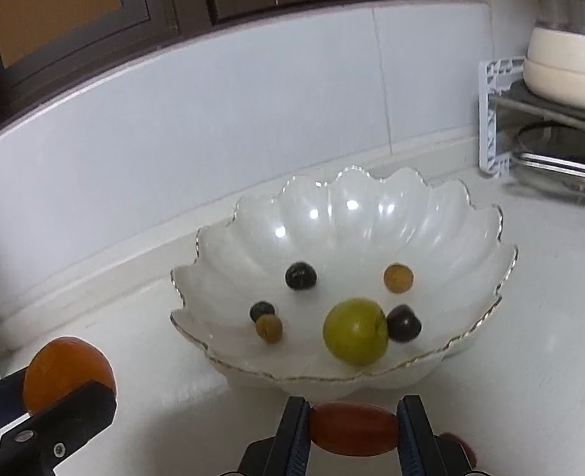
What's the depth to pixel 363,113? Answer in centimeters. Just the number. 47.8
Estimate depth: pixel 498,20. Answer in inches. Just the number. 18.0
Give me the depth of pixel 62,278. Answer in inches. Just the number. 17.5
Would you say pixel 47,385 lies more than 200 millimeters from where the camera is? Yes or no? no
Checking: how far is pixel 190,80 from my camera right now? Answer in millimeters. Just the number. 401
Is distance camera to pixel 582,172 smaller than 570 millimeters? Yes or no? yes
